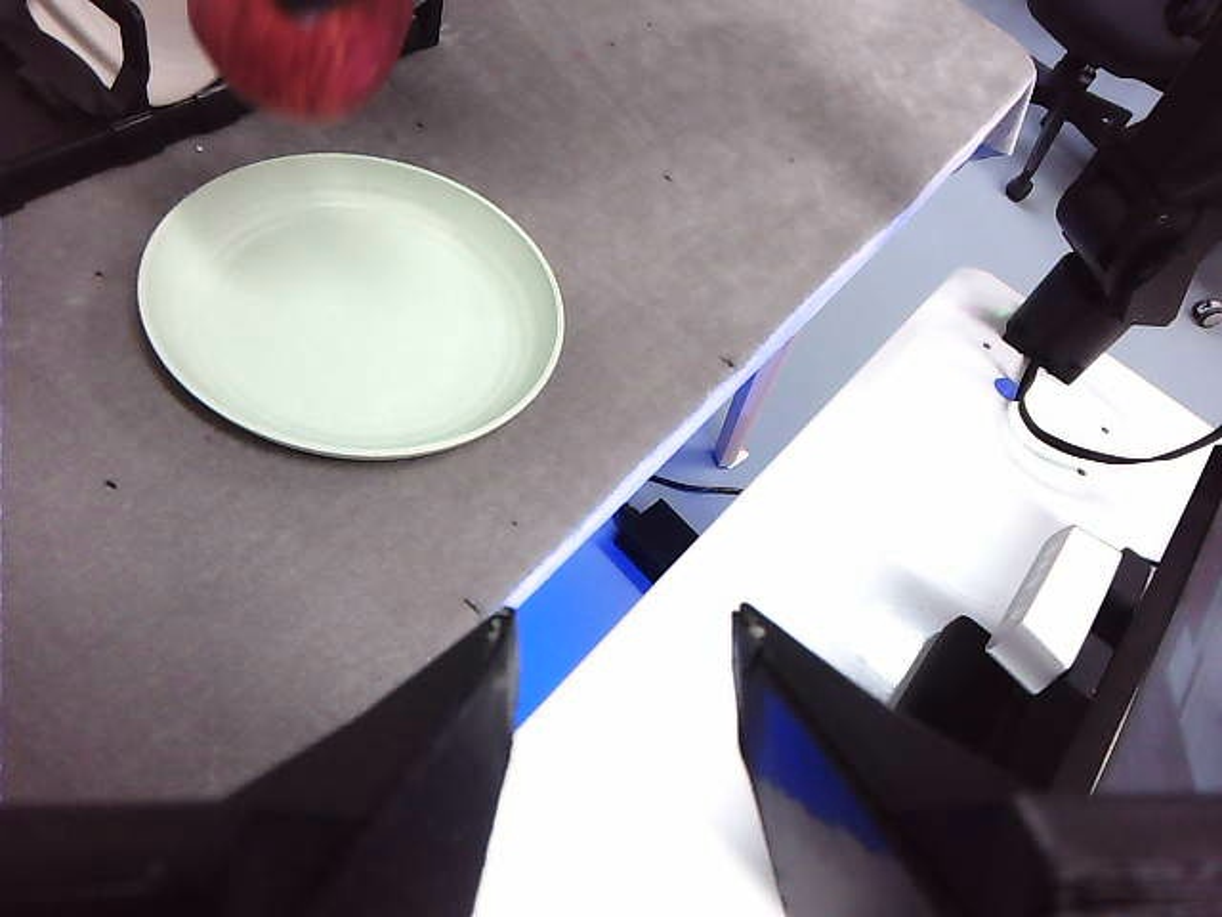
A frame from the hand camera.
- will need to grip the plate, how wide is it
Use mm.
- About 196 millimeters, judging by the image.
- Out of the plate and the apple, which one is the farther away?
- That's the plate.
